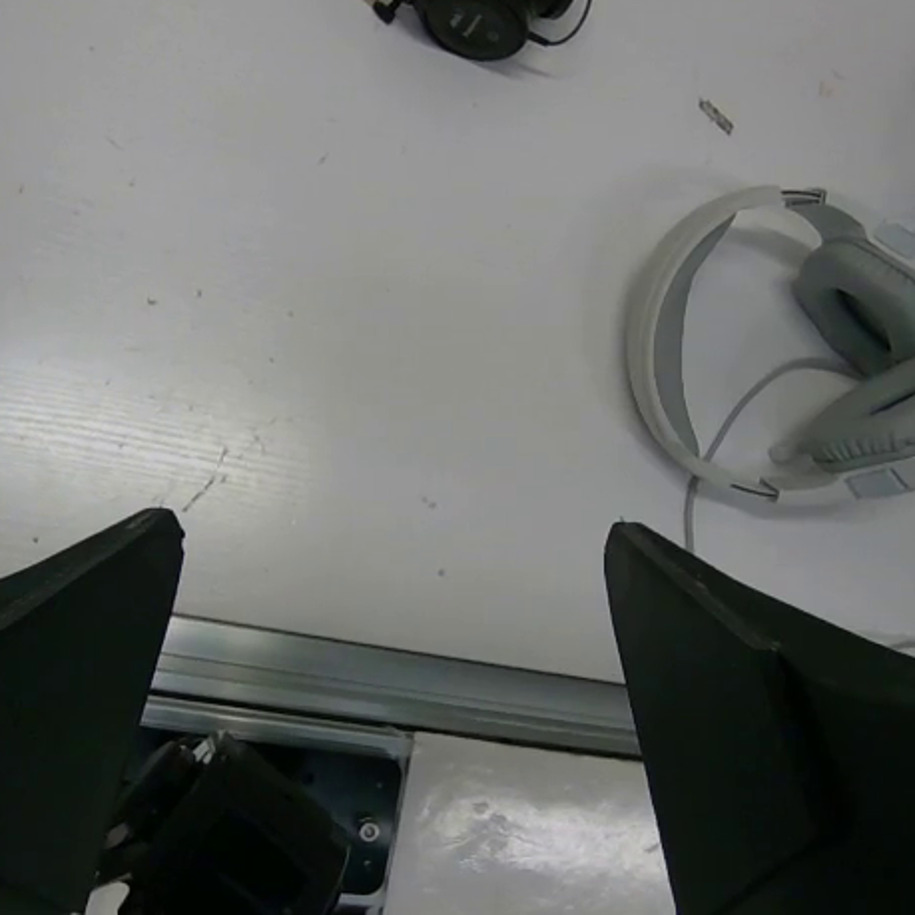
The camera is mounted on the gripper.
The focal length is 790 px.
If you swept your gaze across the photo from one side edge to the other, which edge, left or right, should you start from to reach the headphones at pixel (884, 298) as early as possible?
right
If you push the headphones sideways from its left side, as seen from the camera, does it move toward the gripper or away from the gripper?
away from the gripper
In a list sorted by decreasing x-coordinate, would an object exactly at the image centre come before or after the padded earcup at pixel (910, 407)?
after
